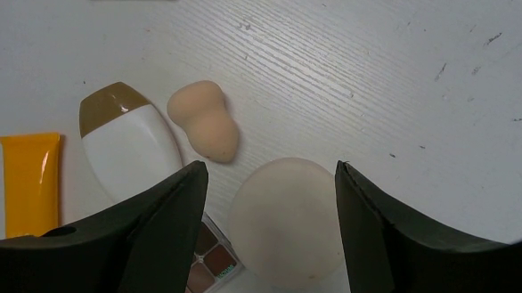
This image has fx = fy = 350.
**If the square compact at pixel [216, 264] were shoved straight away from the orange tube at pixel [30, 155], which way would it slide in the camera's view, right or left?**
Right.

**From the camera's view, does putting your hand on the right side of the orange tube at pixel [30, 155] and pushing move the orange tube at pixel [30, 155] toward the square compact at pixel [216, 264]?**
No.

